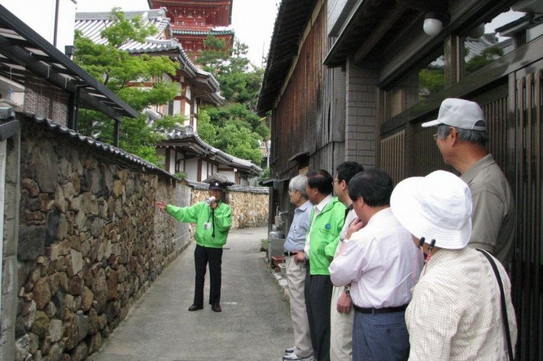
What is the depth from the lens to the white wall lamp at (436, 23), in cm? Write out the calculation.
Edge pixels: (433, 11), (433, 36)
True size across the view: about 20.6 cm
Size in the image = 36 - 11 = 25 px
Focal length: about 480 px
Depth = focal length * true size / size in the image = 480 * 20.6 / 25 = 395.5 cm
